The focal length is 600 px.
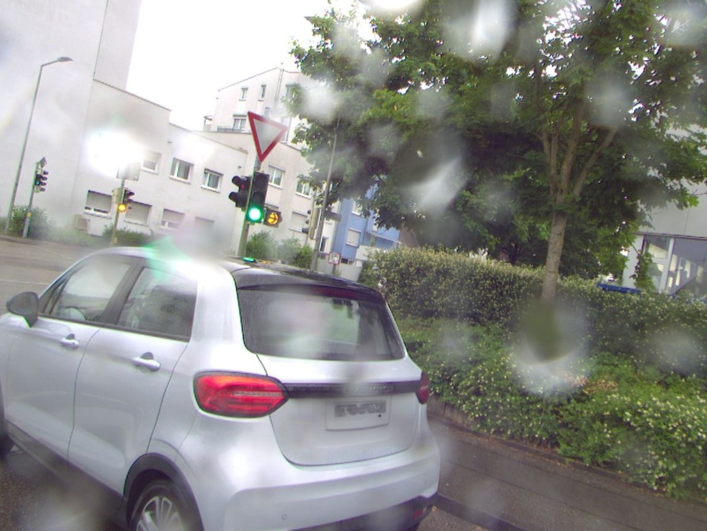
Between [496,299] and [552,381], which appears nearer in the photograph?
[552,381]

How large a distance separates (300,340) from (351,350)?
0.77 m

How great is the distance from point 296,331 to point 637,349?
18.0 feet

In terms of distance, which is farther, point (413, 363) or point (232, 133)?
point (232, 133)

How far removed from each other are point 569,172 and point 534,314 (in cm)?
192

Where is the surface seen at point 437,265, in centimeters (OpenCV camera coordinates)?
(145, 0, 1020)

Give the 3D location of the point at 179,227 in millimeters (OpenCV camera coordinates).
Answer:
(-11786, -2482, 41670)

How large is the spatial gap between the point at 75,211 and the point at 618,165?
111 ft

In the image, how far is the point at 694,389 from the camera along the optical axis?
21.7ft

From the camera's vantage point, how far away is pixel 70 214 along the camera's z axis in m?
35.2

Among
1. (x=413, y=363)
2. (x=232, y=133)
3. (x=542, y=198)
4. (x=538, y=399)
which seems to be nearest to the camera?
(x=413, y=363)

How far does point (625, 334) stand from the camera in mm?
7902

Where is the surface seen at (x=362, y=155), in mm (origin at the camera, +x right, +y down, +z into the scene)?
(266, -2874, 16454)

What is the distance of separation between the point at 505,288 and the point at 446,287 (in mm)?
1122

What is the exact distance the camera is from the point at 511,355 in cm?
758

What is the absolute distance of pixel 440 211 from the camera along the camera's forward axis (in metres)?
15.3

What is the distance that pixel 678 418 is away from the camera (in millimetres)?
5281

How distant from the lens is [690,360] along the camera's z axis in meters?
7.11

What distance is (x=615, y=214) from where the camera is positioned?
831 centimetres

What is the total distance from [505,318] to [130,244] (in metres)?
29.3

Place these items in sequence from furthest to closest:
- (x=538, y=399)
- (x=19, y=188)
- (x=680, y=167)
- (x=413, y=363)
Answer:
(x=19, y=188) → (x=680, y=167) → (x=538, y=399) → (x=413, y=363)

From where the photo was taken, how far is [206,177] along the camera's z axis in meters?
42.9

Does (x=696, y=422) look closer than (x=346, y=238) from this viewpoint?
Yes
